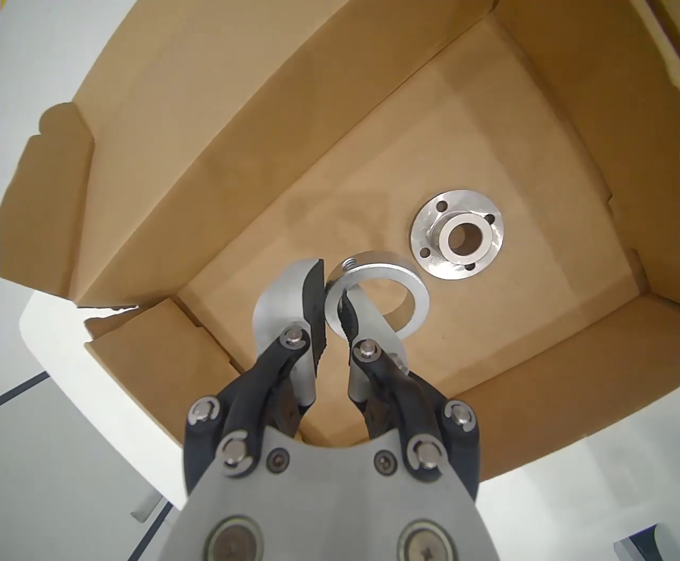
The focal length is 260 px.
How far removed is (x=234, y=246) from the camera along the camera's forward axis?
0.191 m

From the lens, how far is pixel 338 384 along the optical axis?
0.210 m

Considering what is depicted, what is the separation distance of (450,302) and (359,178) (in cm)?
10.4

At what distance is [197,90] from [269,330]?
0.447ft

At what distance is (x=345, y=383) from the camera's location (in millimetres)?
208

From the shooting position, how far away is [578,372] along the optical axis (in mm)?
148

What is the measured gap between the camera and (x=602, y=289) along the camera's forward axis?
15.6cm

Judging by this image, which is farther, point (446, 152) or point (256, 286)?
point (256, 286)

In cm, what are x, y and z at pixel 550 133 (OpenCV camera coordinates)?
(12.7, -8.8, 13.8)

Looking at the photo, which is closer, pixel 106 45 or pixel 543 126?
pixel 543 126

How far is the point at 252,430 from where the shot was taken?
0.201 feet

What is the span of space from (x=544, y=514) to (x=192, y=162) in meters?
0.410

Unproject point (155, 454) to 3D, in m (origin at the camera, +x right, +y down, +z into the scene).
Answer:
(-0.203, 0.196, 0.277)

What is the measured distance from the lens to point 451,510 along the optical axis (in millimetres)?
50

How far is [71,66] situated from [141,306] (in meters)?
0.296

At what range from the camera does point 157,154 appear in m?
0.137

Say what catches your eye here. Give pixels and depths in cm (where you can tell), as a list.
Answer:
- silver flange (458, 240): 16.3 cm
- silver metal ring (379, 297)

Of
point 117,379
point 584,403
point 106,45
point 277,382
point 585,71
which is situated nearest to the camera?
point 277,382
